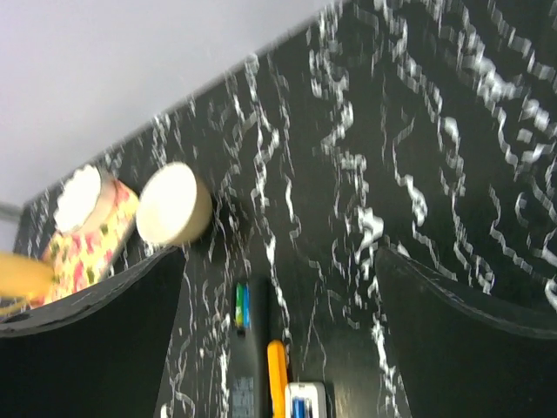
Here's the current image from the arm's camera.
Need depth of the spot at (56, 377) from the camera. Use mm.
69 millimetres
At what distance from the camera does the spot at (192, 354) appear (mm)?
431 millimetres
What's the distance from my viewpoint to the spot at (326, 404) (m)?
0.328 metres
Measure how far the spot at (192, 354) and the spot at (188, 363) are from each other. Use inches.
0.5 inches
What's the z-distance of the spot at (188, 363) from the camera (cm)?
43.1 centimetres
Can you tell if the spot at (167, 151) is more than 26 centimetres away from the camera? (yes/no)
yes
